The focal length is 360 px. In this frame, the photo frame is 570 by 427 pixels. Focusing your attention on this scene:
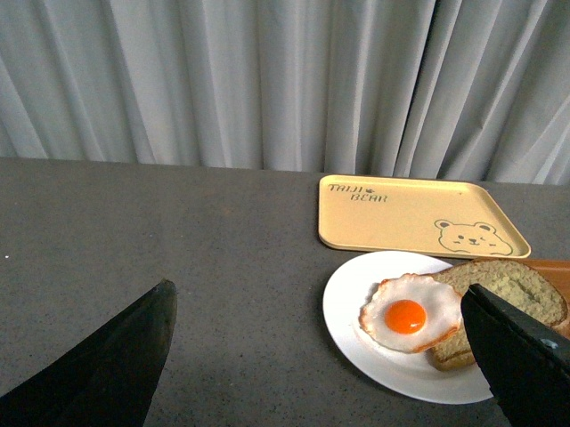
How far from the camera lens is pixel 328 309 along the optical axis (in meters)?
0.385

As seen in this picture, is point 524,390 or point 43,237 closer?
point 524,390

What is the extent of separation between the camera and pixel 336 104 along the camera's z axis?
657 millimetres

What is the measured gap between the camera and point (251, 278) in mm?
459

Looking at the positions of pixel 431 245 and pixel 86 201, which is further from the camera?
pixel 86 201

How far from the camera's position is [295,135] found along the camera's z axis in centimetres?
69.6

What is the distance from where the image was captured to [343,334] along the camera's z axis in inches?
14.30

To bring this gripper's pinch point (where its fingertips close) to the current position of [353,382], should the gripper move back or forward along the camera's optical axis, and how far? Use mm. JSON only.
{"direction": "forward", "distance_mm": 232}

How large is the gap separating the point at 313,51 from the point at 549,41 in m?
0.379

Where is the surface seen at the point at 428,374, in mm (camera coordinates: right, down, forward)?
(138, 150, 338)

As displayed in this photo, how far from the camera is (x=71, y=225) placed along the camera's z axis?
56.5cm

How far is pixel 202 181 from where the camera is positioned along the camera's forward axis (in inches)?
28.12

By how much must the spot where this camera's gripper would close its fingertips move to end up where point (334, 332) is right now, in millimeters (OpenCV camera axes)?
(42, 94, 258)

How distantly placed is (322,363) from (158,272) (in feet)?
0.806

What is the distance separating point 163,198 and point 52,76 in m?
0.326

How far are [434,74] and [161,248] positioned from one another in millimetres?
521

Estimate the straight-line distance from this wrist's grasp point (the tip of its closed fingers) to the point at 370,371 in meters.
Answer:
0.260

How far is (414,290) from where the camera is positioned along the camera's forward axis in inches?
15.71

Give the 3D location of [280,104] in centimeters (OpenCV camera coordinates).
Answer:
(-0.8, -21.0, 65.2)

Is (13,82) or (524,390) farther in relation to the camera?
(13,82)

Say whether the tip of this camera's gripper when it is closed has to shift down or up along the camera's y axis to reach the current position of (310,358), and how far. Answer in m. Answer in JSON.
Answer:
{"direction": "down", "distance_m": 0.119}

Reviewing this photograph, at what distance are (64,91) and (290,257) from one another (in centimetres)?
56.1

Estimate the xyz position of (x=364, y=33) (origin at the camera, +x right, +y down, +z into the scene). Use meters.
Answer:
(0.130, -0.301, 0.573)

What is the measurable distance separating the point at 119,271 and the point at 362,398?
338mm

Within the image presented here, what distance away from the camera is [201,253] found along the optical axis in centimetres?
50.3

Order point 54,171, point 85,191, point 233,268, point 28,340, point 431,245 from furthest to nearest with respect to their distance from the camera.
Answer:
point 54,171 → point 85,191 → point 431,245 → point 233,268 → point 28,340

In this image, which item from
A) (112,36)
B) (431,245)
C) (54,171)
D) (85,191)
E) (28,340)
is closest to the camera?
(28,340)
